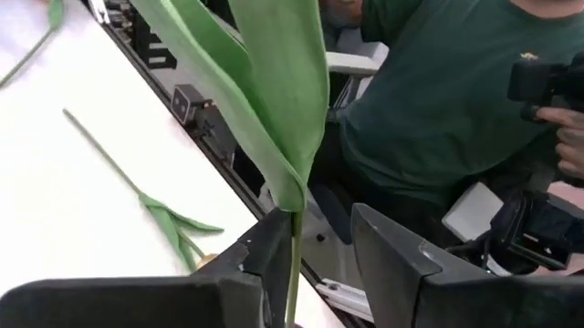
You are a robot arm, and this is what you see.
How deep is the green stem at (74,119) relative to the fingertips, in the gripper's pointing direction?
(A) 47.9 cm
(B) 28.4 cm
(B) 28.4 cm
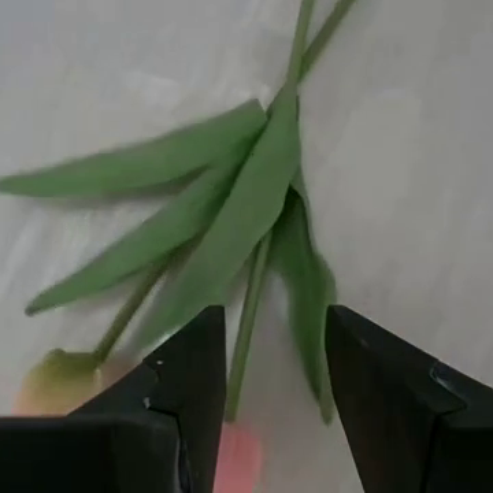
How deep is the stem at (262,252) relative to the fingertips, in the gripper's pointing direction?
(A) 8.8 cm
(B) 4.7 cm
(B) 4.7 cm
